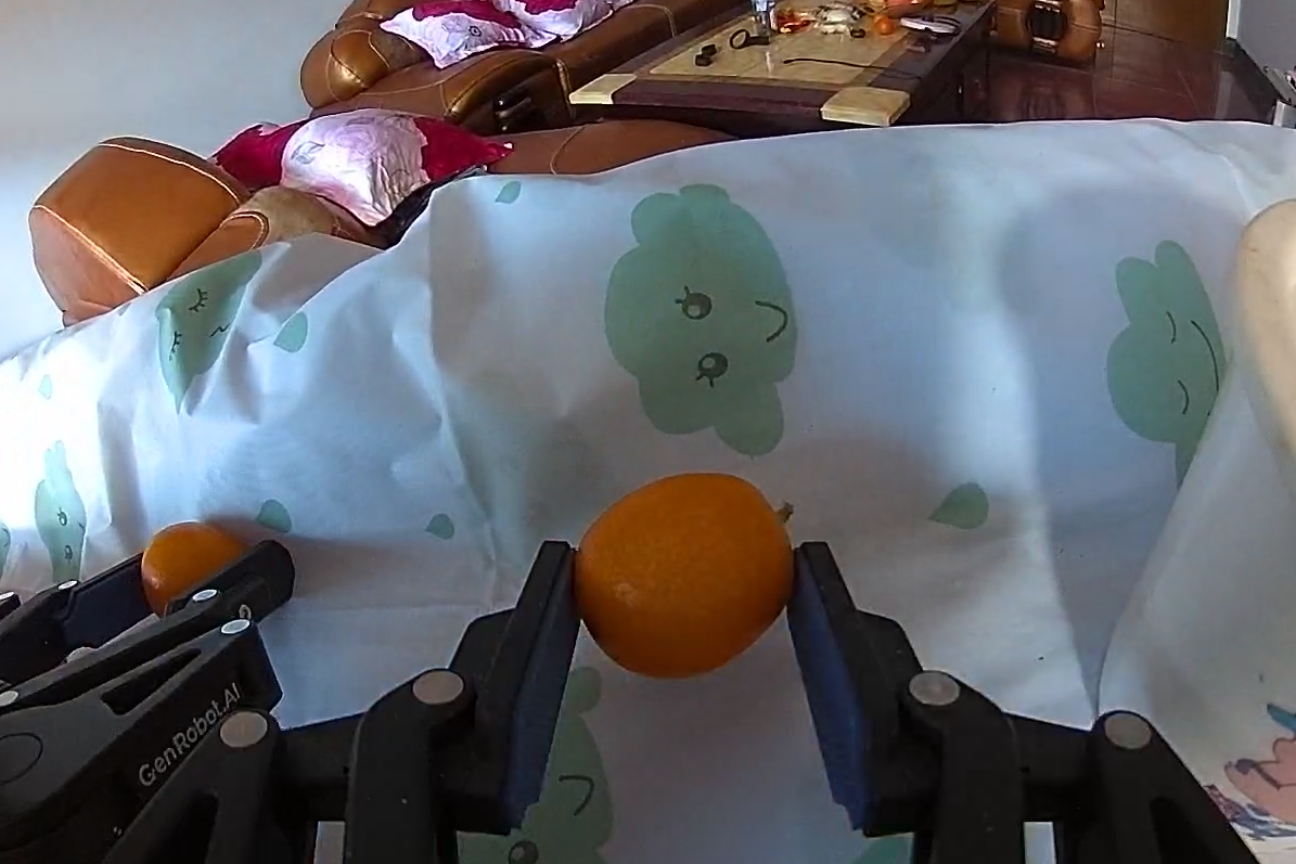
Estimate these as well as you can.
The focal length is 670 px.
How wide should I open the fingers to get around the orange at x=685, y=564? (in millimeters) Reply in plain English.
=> About 38 mm across.
